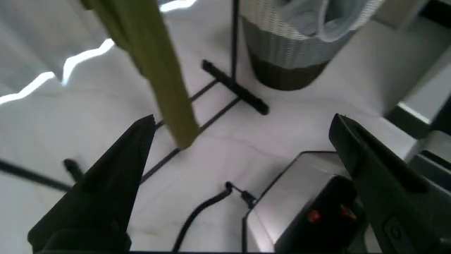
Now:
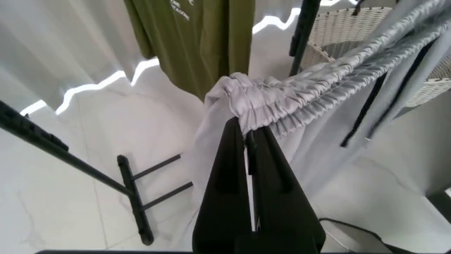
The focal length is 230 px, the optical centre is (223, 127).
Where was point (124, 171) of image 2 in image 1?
[75, 174]
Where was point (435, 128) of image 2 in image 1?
[375, 56]
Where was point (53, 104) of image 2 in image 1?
out of view
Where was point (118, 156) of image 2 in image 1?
[65, 161]
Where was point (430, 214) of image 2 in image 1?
[390, 131]
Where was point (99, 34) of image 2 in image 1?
[0, 24]
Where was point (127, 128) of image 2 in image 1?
[69, 130]
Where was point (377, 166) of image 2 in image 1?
[336, 102]
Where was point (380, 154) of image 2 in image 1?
[336, 90]
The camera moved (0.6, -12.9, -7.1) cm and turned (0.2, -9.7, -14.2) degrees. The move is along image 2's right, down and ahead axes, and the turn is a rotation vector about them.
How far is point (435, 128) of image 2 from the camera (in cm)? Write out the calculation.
Same point in image 1: (375, 56)
Lens distortion: too large to triangulate
Estimated depth ≈ 102.7 cm
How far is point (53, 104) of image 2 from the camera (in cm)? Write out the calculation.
Same point in image 1: out of view, so can't triangulate
Estimated depth ≈ 114.7 cm
